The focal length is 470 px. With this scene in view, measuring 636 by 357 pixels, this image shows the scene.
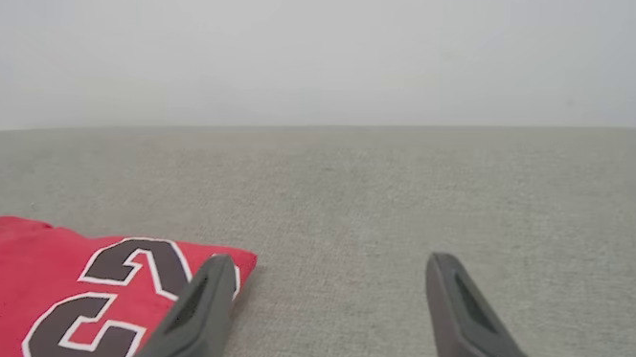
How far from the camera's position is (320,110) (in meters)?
0.65

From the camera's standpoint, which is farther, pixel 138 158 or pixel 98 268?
pixel 138 158

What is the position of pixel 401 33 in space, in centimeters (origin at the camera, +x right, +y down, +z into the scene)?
(10.1, -17.4, 57.1)

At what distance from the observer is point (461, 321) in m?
0.08

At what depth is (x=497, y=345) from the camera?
77 millimetres

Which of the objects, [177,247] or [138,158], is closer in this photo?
[177,247]

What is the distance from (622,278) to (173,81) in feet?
1.97

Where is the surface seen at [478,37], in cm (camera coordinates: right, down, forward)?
(18.8, -16.5, 55.3)

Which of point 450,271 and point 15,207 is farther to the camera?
point 15,207

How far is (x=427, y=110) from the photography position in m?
0.62

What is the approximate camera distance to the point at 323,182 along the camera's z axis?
0.37 m

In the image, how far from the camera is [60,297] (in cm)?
22.8

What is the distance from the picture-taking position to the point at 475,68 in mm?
573

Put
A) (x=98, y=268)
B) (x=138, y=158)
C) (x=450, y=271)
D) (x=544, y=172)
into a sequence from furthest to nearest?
1. (x=138, y=158)
2. (x=544, y=172)
3. (x=98, y=268)
4. (x=450, y=271)

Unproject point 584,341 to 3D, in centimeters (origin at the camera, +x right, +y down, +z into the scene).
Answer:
(13.0, 7.9, 22.6)

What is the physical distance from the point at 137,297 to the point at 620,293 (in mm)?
248

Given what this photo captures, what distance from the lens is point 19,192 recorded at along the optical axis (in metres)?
0.44

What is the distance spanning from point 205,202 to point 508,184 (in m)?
0.23

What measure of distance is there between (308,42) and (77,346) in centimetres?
48.1

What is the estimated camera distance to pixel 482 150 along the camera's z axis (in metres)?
0.38

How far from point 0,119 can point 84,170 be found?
1.557 feet

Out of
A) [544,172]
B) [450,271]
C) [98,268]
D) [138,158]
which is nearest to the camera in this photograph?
[450,271]

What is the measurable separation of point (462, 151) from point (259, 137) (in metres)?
0.19
